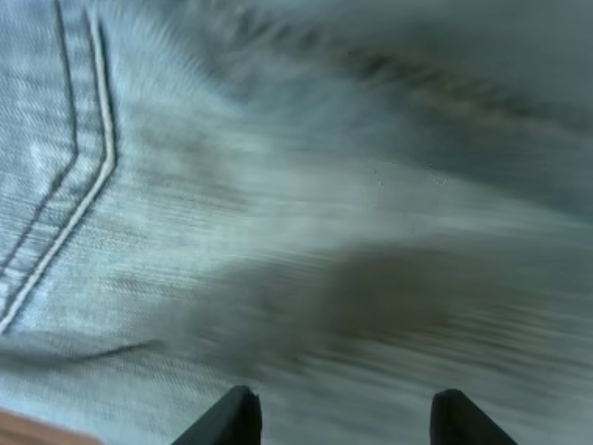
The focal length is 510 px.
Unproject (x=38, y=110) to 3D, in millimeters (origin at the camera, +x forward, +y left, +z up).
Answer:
(180, 87, 38)

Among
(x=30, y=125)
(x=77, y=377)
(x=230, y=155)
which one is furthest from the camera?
(x=77, y=377)

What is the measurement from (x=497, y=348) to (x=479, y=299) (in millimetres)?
18

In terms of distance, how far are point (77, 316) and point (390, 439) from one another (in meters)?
0.126

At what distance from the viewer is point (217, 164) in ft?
0.540

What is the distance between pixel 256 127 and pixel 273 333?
0.070 m

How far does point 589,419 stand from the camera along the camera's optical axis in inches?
5.85

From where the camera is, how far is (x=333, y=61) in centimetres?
14.4

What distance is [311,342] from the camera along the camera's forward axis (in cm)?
17.2

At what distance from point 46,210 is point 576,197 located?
0.580ft

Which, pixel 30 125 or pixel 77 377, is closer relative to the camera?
pixel 30 125

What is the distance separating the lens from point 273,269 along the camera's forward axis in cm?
16.9

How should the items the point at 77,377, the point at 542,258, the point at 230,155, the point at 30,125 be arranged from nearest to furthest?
the point at 542,258, the point at 230,155, the point at 30,125, the point at 77,377

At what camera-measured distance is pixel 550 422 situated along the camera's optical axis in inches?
6.02

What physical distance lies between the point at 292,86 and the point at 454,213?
0.060 meters

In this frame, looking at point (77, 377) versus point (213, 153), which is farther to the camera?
point (77, 377)

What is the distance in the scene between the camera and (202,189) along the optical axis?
169 millimetres

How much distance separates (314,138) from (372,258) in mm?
41

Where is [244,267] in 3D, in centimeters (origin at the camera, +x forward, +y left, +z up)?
(17.2, 1.7, -1.5)

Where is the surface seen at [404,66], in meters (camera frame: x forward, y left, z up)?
(0.138, -0.030, 0.043)

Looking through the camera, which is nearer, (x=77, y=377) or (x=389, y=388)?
(x=389, y=388)

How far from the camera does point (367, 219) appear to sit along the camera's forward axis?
15.4cm

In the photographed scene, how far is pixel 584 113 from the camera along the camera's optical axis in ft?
0.416
